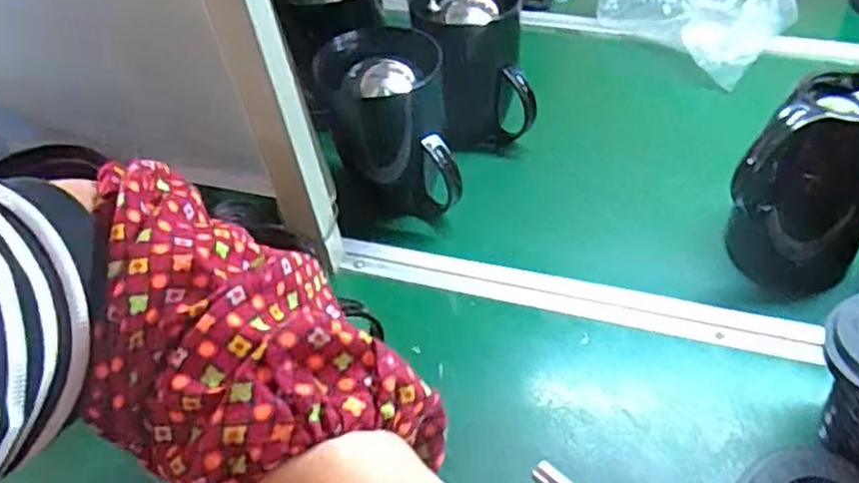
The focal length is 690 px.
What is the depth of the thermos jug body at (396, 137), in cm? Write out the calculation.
Opposite edges: (372, 26), (403, 216)
True size ≈ 21.0 cm
Size in pixels = sqrt((403 - 372)^2 + (216 - 26)^2) = 193 px
Distance from the camera = focal length * true size / size in pixels = 690 * 21.0 / 193 = 75.1 cm
